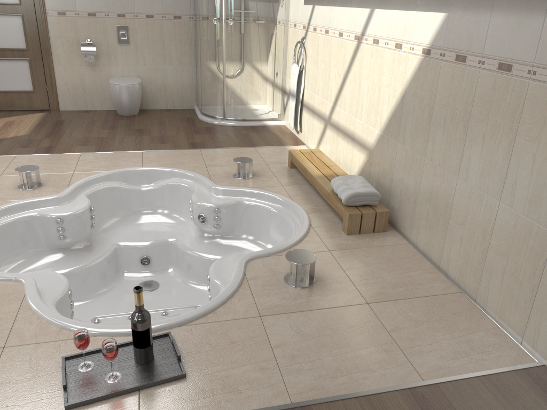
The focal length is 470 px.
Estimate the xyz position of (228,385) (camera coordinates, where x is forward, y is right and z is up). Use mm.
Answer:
(1667, -159, -635)

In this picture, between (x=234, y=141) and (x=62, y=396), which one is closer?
(x=62, y=396)

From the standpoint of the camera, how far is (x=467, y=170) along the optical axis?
7.23 ft

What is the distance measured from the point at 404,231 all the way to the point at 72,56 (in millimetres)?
4260

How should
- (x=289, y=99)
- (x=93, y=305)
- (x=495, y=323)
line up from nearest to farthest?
(x=495, y=323)
(x=93, y=305)
(x=289, y=99)

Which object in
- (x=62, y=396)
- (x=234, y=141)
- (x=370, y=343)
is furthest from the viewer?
(x=234, y=141)

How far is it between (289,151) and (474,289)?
6.55 ft

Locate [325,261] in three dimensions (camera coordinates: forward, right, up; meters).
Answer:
(2.49, 0.27, -0.30)

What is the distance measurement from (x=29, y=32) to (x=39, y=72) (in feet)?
1.35

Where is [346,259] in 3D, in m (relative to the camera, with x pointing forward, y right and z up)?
(2.52, 0.39, -0.29)

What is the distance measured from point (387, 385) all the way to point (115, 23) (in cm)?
490

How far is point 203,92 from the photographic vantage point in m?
5.20

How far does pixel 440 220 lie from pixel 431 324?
0.62 metres

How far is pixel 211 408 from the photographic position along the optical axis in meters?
1.57

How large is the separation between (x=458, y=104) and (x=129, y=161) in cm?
262

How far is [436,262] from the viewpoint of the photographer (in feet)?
8.20

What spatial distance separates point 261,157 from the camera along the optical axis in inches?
161

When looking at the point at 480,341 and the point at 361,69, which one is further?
the point at 361,69

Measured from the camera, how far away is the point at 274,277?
2.33 meters

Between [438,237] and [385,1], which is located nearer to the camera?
[438,237]

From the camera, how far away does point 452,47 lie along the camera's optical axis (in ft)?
7.39

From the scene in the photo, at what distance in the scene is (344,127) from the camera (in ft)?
11.8

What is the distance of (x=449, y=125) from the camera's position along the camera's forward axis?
2317 mm
